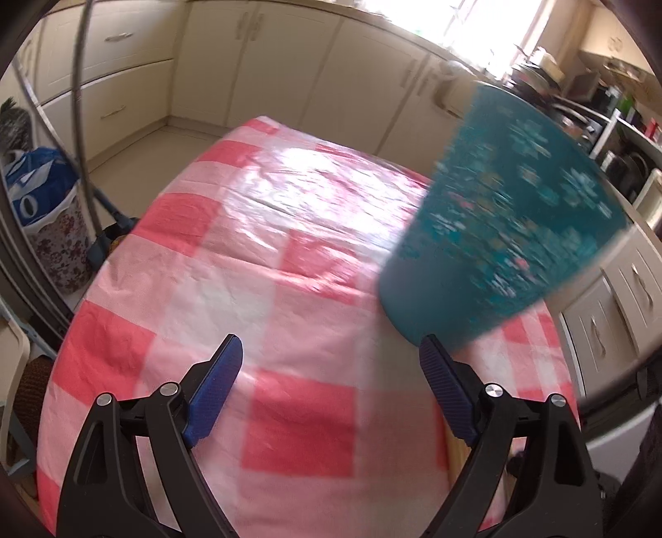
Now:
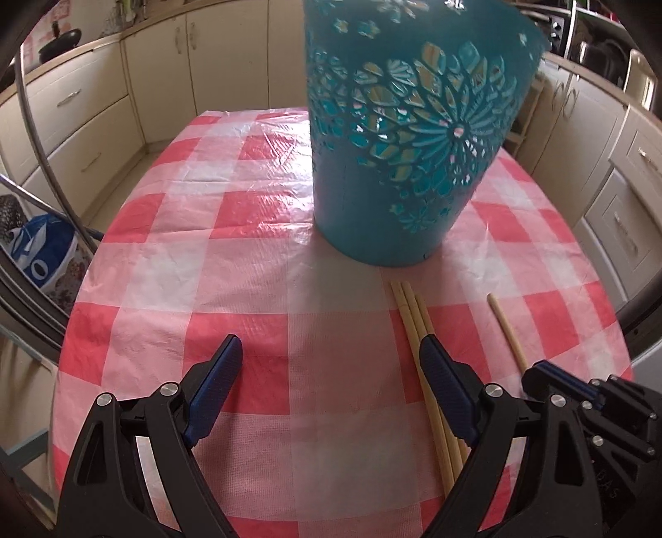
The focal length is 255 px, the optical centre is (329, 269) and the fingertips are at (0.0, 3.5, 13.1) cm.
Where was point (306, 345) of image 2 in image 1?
[370, 419]
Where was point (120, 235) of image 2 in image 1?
[159, 235]
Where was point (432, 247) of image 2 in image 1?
[470, 343]
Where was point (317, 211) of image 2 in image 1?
[386, 286]
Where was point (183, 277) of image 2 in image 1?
[244, 320]
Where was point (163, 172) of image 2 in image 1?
[218, 174]
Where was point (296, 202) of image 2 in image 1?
[360, 266]
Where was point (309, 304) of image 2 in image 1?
[374, 382]
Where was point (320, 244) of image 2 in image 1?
[384, 320]
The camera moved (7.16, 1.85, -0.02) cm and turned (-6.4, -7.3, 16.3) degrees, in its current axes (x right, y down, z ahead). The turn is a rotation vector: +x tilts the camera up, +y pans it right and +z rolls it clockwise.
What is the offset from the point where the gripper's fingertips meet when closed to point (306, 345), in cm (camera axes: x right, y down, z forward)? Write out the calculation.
Same point in image 1: (370, 419)
Lens distortion: too large to triangulate
Estimated depth ≈ 12.7 cm
Right of the camera = (x - centre x) × depth / focal length = (306 - 329) × 12.7 / 255 = -1.1 cm
Down from the camera = (y - centre y) × depth / focal length = (345 - 269) × 12.7 / 255 = 3.8 cm
Offset = (right, down, depth) - fingertips = (-1.1, 3.8, 12.7) - (0.0, 3.5, 13.1) = (-1.1, 0.3, -0.4) cm
Between the fingers? yes
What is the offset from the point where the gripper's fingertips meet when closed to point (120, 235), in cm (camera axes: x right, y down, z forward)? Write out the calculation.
Same point in image 1: (159, 235)
Lens distortion: too large to triangulate
Estimated depth ≈ 15.8 cm
Right of the camera ≈ -17.5 cm
Down from the camera ≈ -2.8 cm
Offset = (right, down, depth) - fingertips = (-17.5, -2.8, 15.8) - (0.0, 3.5, 13.1) = (-17.5, -6.3, 2.7) cm
Between the fingers? no
